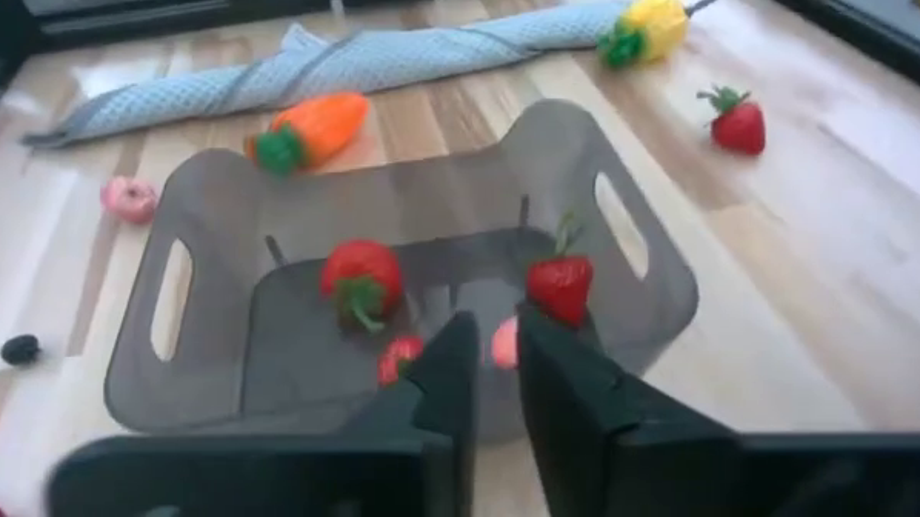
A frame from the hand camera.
Looking down the gripper's axis, the fingertips are behind the small dark berry located at [19, 353] by 11.6 cm.
In the pointing direction, the distance still to close between the jaws and the carrot located at [316, 126] is 24.2 cm.
Your fingertips get to the strawberry located at [736, 125] if you move the hand 17.5 cm to the right, 1.4 cm up and 23.3 cm forward.
To point right at the small dark berry located at [19, 353], I need to shift 22.6 cm to the left and 8.3 cm down.
The horizontal offset in the image from the tool tip to the carrot located at [316, 126] is 9.9 cm to the left.
